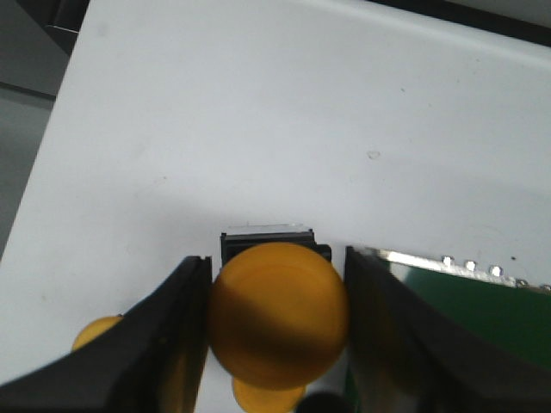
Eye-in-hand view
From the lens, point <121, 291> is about 290mm away.
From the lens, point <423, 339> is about 76mm away.
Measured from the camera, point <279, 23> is 327mm away.
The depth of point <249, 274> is 113mm.
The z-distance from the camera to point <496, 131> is 324mm.
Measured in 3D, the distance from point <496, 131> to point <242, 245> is 254mm.
